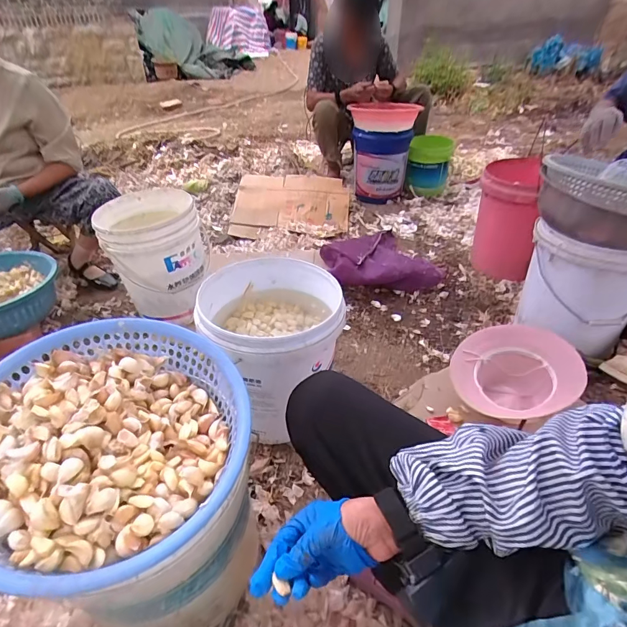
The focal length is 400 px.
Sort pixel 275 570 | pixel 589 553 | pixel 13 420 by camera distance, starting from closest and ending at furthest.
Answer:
pixel 589 553, pixel 275 570, pixel 13 420

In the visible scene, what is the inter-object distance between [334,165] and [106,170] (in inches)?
54.17

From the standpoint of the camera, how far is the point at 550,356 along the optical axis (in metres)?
0.973

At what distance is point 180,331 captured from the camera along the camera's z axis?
61.7cm

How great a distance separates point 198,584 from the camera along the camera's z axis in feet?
1.707

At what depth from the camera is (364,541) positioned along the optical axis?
381 mm

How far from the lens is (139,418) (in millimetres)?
536

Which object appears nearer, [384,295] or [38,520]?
[38,520]

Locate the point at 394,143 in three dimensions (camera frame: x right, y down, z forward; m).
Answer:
(0.429, -0.903, 2.138)

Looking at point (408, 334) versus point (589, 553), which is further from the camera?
point (408, 334)

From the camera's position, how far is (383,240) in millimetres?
1826

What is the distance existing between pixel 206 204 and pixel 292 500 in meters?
1.631

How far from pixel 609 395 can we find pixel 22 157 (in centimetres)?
198.9

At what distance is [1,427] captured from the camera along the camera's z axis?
0.493 metres

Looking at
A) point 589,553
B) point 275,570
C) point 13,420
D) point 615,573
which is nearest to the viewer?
point 615,573

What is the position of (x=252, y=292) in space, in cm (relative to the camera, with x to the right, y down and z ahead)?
(-14.8, -5.2, 97.3)

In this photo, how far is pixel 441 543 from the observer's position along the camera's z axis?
37.5 centimetres

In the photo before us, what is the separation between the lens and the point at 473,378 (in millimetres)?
1004

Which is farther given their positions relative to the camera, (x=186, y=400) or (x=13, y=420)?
(x=186, y=400)

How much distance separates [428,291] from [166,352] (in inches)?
42.57

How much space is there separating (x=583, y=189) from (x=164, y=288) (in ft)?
3.775

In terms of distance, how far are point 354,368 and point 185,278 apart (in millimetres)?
593

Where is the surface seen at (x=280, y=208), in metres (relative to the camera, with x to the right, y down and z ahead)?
(-0.163, -0.517, 1.968)
